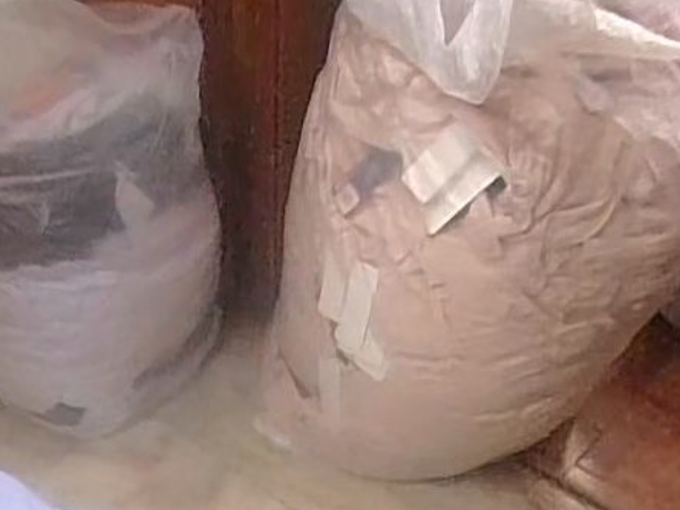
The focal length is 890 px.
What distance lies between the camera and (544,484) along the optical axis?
4.429 ft

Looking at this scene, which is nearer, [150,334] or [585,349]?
[585,349]

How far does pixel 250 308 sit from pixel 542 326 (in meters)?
0.50

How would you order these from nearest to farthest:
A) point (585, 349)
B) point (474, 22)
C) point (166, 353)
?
point (474, 22) → point (585, 349) → point (166, 353)

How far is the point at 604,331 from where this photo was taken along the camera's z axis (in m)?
1.11

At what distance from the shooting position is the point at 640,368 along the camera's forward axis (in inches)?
59.09

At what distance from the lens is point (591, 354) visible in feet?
3.71

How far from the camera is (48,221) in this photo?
3.795ft

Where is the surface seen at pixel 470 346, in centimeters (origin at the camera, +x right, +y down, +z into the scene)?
(15.8, 11.2, 111.1)

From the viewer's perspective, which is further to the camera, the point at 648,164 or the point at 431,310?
the point at 431,310

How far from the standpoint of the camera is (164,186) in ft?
4.04

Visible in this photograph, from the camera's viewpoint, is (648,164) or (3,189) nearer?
(648,164)

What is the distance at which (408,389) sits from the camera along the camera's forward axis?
3.807 feet

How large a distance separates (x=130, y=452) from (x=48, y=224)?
16.22 inches

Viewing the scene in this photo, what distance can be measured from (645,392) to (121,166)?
898mm

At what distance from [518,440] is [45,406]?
67.5 centimetres

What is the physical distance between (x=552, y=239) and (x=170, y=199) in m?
0.52

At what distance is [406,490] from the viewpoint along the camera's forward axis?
1.31m

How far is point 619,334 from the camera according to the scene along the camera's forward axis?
112.2 centimetres

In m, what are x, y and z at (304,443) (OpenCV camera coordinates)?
(-0.056, 0.285, 1.358)

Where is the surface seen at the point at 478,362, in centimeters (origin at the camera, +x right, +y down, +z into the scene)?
(16.7, 13.1, 111.4)

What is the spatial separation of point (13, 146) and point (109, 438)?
492 millimetres

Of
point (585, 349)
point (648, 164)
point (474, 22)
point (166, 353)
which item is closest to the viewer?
point (474, 22)
